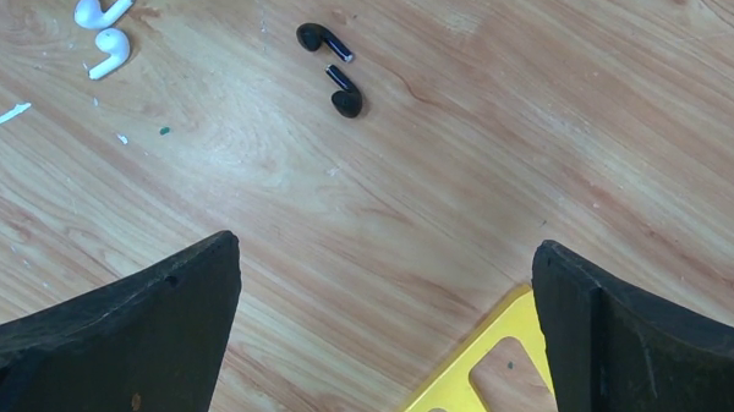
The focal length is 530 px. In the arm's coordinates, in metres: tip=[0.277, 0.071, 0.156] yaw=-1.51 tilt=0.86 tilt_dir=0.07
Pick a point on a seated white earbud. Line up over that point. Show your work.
Seated white earbud: at (114, 43)
Going straight down, the gripper lands at: (402, 211)
Error right in the image ≈ -0.159 m
Error up in the image ≈ 0.095 m
Image right, in the arm's axes = (cos(yaw), sin(yaw)) = (cos(-1.51), sin(-1.51)) = (0.061, -0.998)
Image up, in the arm's axes = (-sin(yaw), cos(yaw)) = (0.998, 0.061)
Move = error right * image right + error up * image up = -0.159 * (0.061, -0.998) + 0.095 * (0.998, 0.061) = (0.085, 0.164) m
Goal = tip + move = (0.277, 0.071) + (0.085, 0.164) = (0.362, 0.235) m
Length of the move = sqrt(0.085^2 + 0.164^2) = 0.185 m
Lined up before the move (within 0.02 m)? 0.185 >= 0.02, so no
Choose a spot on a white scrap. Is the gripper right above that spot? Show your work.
White scrap: at (20, 108)
Going straight down, the gripper lands at: (402, 211)
Error right in the image ≈ -0.220 m
Error up in the image ≈ 0.061 m
Image right, in the arm's axes = (cos(yaw), sin(yaw)) = (cos(-1.51), sin(-1.51)) = (0.061, -0.998)
Image up, in the arm's axes = (-sin(yaw), cos(yaw)) = (0.998, 0.061)
Move = error right * image right + error up * image up = -0.220 * (0.061, -0.998) + 0.061 * (0.998, 0.061) = (0.047, 0.223) m
Goal = tip + move = (0.277, 0.071) + (0.047, 0.223) = (0.324, 0.294) m
Length of the move = sqrt(0.047^2 + 0.223^2) = 0.228 m
Lined up (within 0.02 m)? 0.228 >= 0.02, so no
